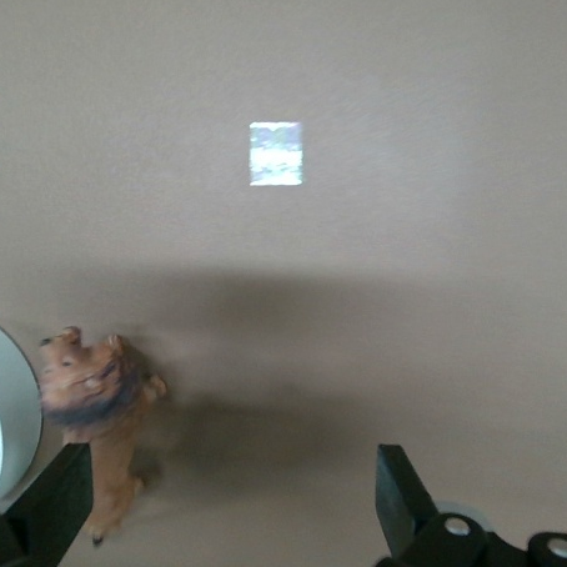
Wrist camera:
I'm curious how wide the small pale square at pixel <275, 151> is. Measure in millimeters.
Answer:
25 mm
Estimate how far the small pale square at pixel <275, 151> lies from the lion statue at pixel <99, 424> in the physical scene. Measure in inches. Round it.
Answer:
6 in
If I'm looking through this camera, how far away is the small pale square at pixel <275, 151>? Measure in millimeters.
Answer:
230 mm
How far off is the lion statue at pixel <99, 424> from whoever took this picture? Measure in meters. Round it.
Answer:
0.18 m
